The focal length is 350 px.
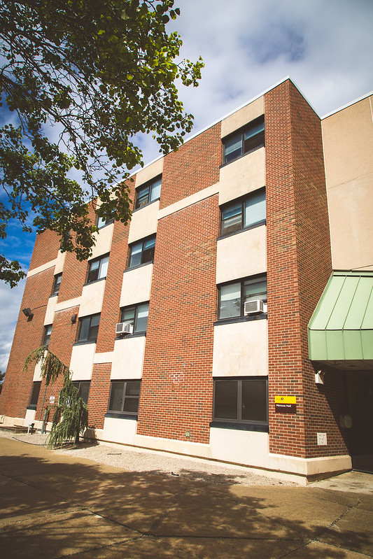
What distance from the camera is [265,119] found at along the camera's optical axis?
13305 millimetres

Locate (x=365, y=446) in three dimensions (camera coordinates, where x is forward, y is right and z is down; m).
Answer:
(11.43, 5.86, 5.47)

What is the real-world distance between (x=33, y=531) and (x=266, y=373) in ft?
23.5

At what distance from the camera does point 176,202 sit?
15508 mm

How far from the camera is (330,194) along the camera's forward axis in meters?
13.5

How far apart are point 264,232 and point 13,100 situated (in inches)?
315

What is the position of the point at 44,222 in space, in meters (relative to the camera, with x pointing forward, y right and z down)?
(9.42, -3.83, -1.53)

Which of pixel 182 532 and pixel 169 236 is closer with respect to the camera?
pixel 182 532

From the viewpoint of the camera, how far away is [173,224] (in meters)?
15.2

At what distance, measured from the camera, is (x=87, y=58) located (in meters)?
6.90

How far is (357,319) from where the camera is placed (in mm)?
9688

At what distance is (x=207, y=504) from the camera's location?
20.7 feet

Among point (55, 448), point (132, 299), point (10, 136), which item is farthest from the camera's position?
point (132, 299)

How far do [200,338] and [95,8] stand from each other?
951 centimetres

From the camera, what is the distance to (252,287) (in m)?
11.7

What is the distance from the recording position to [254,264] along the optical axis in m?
11.7

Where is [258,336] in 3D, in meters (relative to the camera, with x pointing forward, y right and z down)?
(10.75, 2.22, 1.74)

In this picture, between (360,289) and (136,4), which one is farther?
(360,289)

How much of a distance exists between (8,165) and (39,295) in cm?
1562

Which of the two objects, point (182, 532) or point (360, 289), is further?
point (360, 289)

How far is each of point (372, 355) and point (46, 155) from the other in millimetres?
9774

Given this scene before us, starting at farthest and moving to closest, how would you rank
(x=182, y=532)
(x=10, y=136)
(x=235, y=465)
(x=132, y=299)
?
1. (x=132, y=299)
2. (x=235, y=465)
3. (x=10, y=136)
4. (x=182, y=532)

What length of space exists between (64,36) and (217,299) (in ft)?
28.2
